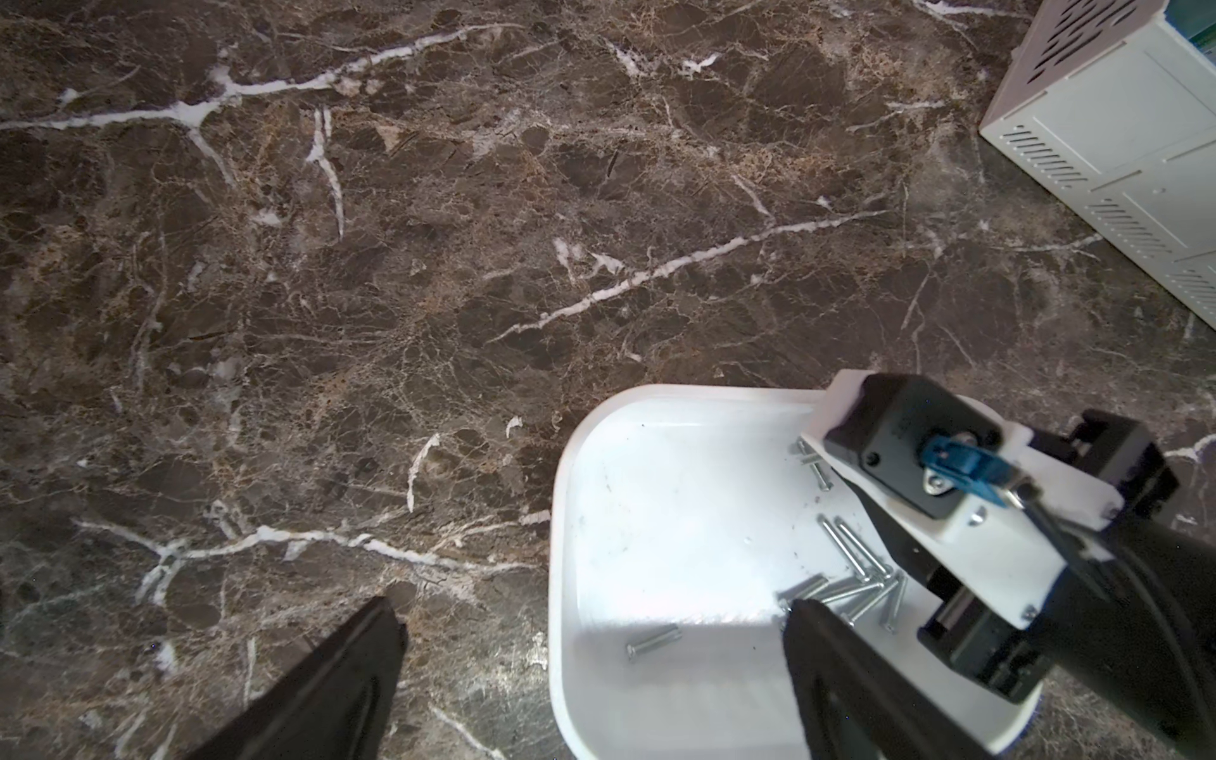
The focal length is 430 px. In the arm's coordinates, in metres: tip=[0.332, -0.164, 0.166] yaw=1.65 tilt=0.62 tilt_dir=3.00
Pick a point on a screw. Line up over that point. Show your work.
Screw: pixel (669, 634)
Spot straight below the gripper: (563, 534)
Offset right in the picture ~ 0.067 m
Offset up in the picture ~ -0.067 m
Picture right, in the arm's axes = (cos(yaw), sin(yaw)) = (cos(1.65), sin(1.65)) = (-0.079, 0.997)
Picture up, in the arm's axes = (-sin(yaw), cos(yaw)) = (-0.997, -0.079)
Move = offset right * picture right + offset up * picture up = 0.067 * (-0.079, 0.997) + (-0.067) * (-0.997, -0.079) = (0.062, 0.072) m
Target = tip + move = (0.332, -0.164) + (0.062, 0.072) = (0.394, -0.092) m
Length of the move = sqrt(0.062**2 + 0.072**2) = 0.095 m
Lined up already (within 0.02 m)? 0.095 >= 0.02, so no
